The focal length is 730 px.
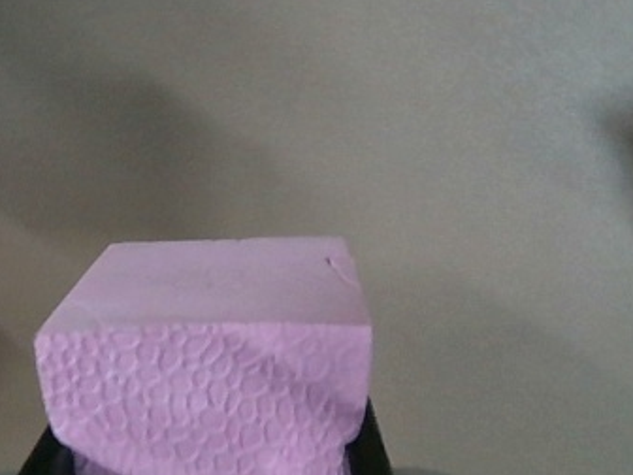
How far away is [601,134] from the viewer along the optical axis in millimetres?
282

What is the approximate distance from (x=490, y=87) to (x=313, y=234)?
0.091 meters

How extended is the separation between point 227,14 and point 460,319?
155 mm

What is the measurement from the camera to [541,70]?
277 millimetres

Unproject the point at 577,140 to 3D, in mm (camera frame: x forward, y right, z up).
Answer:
(283, 99, 38)

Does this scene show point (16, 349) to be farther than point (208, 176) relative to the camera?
Yes

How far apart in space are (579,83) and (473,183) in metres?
0.054

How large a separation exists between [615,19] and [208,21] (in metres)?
0.154

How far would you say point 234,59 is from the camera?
284 mm

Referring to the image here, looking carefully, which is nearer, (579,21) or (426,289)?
(579,21)

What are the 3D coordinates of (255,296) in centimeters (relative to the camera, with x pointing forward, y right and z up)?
(13.9, -1.2, -1.1)

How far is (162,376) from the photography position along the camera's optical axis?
0.127m

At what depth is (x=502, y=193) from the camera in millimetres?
291

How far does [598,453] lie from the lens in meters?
0.321

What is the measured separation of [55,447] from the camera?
0.135 m

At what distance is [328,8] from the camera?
276 mm

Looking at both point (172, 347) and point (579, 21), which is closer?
point (172, 347)

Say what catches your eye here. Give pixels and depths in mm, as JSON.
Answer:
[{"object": "pink cube", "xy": [208, 436], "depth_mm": 131}]
